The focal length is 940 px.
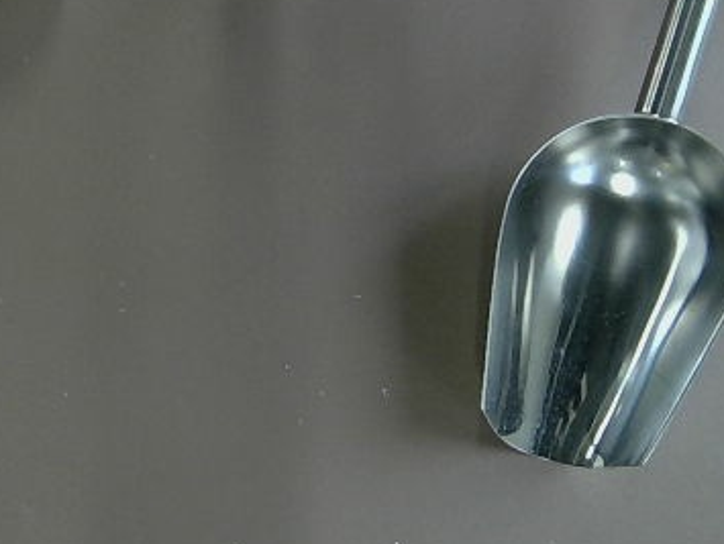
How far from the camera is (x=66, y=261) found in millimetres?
421

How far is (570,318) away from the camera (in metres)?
0.397

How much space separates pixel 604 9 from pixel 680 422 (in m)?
0.185

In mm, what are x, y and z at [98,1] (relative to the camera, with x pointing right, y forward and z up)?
(-124, 429, 127)

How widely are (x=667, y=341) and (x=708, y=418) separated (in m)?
0.047

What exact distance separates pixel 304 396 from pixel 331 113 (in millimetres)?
127

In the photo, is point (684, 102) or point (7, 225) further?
point (7, 225)

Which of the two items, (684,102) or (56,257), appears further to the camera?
(56,257)

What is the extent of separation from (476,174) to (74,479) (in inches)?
8.75

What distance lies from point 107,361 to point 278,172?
0.114 meters

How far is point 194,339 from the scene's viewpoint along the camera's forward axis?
1.373 feet

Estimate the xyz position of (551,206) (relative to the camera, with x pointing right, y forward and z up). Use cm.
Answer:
(7.8, 39.3, 2.7)

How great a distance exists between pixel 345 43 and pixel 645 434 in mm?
212

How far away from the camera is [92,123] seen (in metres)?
0.425

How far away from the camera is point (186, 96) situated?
42.6 centimetres

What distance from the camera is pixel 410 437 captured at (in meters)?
0.415

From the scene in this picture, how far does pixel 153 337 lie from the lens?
16.48 inches

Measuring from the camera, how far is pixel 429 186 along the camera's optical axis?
0.422 meters

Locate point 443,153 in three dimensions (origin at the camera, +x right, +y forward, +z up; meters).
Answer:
(0.037, 0.423, 0.053)

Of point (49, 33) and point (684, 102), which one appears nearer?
point (684, 102)

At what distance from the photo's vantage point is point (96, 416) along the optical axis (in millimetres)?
416
